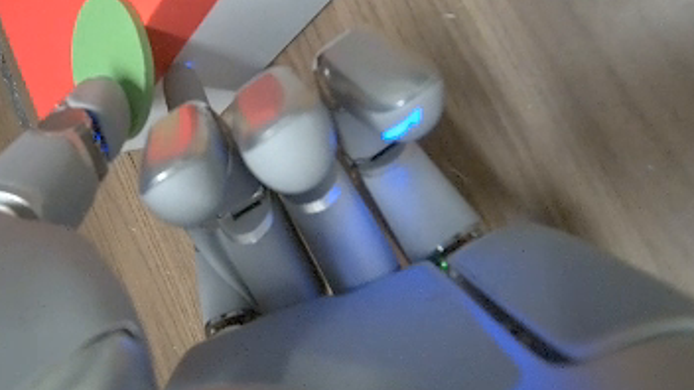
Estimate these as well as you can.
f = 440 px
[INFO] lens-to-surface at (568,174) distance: 15.3 centimeters
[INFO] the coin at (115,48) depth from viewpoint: 13.6 centimeters
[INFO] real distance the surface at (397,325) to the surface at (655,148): 10.4 centimeters
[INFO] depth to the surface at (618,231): 15.0 centimeters
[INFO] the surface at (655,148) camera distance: 14.2 centimeters
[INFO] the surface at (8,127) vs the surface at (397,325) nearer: the surface at (397,325)
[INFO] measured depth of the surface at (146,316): 29.3 centimeters
